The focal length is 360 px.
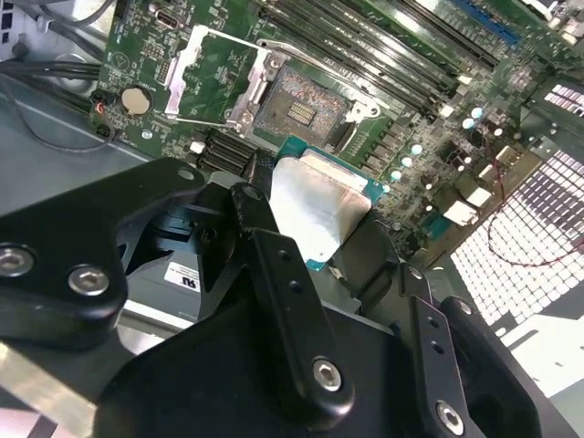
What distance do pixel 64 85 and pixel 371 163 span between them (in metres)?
0.250

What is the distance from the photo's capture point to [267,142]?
287 mm

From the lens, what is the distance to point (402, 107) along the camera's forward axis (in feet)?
0.891

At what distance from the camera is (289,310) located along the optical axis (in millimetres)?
71

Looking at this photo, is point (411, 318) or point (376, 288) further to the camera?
point (376, 288)

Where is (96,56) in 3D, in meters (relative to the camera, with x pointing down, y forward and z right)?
(-0.119, 0.264, -0.143)

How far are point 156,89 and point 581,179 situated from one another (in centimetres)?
29.5

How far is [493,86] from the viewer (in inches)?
10.32

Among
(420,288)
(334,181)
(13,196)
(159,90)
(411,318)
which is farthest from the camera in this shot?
(159,90)

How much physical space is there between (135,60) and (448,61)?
21.6 centimetres

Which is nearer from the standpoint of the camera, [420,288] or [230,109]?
[420,288]

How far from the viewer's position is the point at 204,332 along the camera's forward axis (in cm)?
6.7

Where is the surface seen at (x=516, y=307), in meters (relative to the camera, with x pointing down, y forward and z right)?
(0.058, 0.230, 0.145)

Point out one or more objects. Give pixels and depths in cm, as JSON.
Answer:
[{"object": "cpu cover", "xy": [204, 78], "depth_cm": 26.2}]

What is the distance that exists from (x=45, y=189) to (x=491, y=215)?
31.3cm

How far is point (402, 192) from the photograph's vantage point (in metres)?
0.313

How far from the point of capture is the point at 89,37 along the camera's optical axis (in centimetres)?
26.1

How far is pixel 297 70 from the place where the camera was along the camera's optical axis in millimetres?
255
